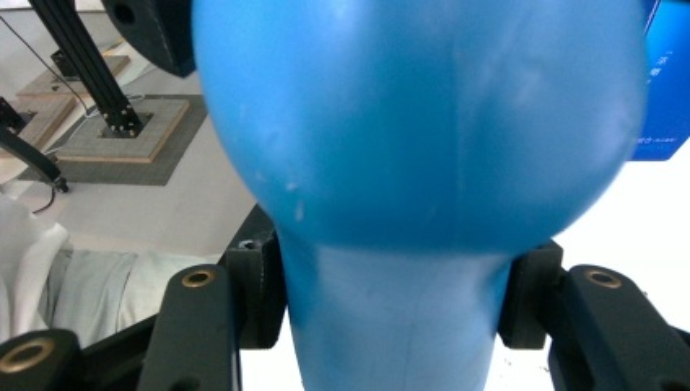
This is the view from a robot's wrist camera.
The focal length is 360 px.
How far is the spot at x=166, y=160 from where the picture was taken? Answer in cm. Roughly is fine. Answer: It's roughly 135 cm from the lens.
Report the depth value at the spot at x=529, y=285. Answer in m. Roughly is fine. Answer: 0.08 m or so.
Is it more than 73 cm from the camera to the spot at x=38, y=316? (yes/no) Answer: No.
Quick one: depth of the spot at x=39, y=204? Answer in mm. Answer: Approximately 1237 mm.
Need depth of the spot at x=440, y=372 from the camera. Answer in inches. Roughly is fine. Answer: Around 3 in.
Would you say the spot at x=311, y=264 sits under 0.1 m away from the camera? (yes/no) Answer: Yes.
